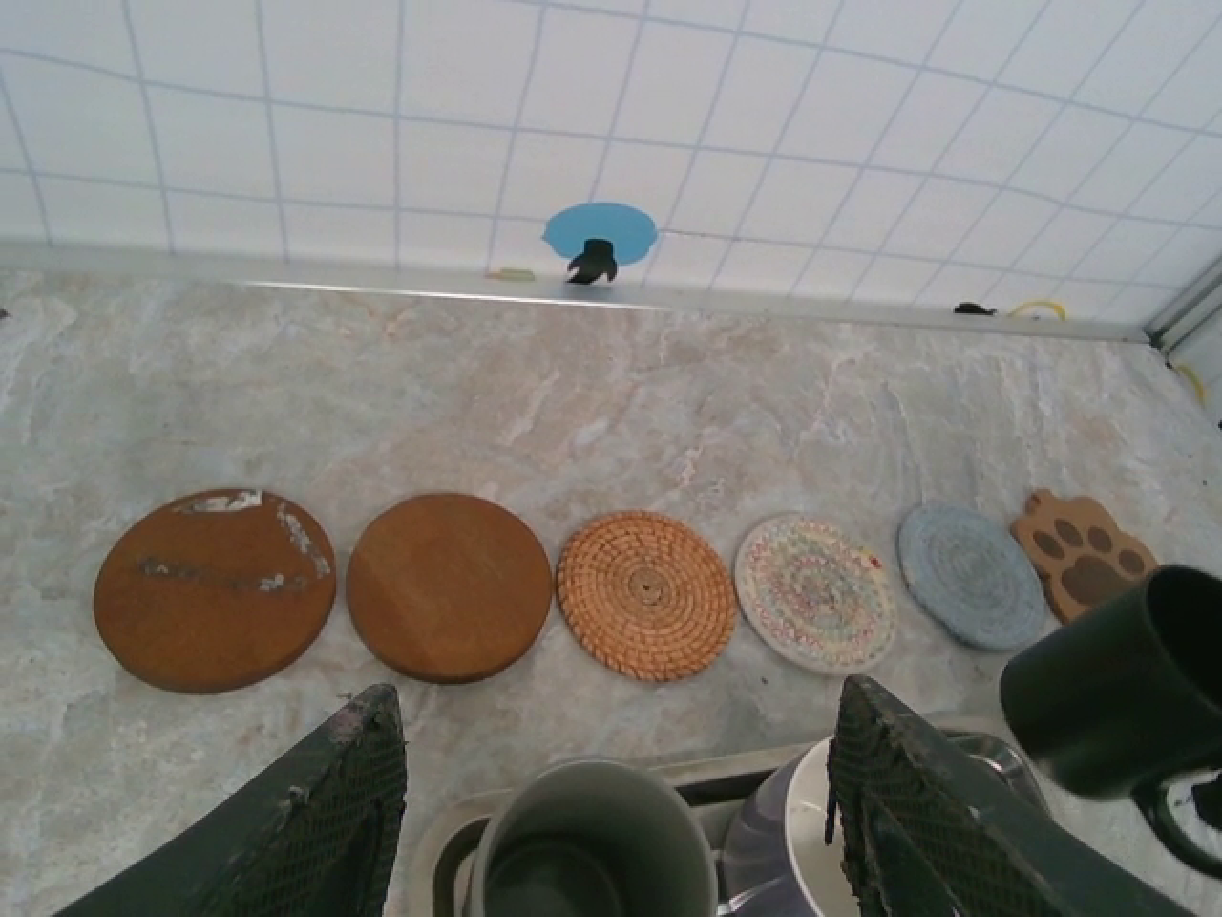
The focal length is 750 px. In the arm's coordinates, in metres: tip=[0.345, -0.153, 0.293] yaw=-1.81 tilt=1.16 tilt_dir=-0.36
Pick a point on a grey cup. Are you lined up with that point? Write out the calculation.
Grey cup: at (594, 841)
Spot straight below the gripper: below the picture
Gap right in the picture ≈ 0.059 m
Gap up in the picture ≈ 0.039 m
Picture right, in the arm's axes = (cos(yaw), sin(yaw)) = (cos(-1.81), sin(-1.81)) = (-0.237, -0.972)
Picture up, in the arm's axes = (-sin(yaw), cos(yaw)) = (0.972, -0.237)
Move = gap right * picture right + gap up * picture up = 0.059 * (-0.237, -0.972) + 0.039 * (0.972, -0.237) = (0.024, -0.067) m
Goal = tip + move = (0.345, -0.153) + (0.024, -0.067) = (0.369, -0.220) m
Length of the move = sqrt(0.024^2 + (-0.067)^2) = 0.071 m
Lined up (within 0.02 m)? 0.071 >= 0.02, so no
